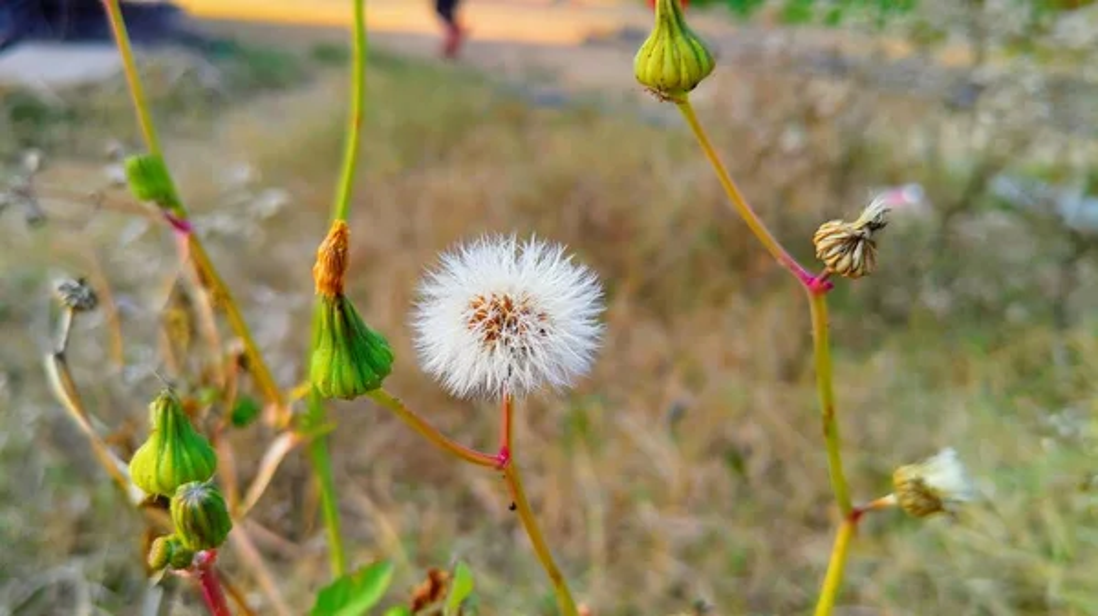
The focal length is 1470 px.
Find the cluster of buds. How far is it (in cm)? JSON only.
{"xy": [180, 483], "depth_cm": 17.6}
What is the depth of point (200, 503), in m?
0.166
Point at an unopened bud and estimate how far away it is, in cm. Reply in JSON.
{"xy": [171, 450], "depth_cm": 17.6}
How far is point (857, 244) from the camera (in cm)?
17.1
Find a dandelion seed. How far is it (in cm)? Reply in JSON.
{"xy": [507, 318], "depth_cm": 18.4}
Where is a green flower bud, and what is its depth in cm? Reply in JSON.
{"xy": [346, 351], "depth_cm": 16.6}
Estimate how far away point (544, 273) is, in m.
0.189
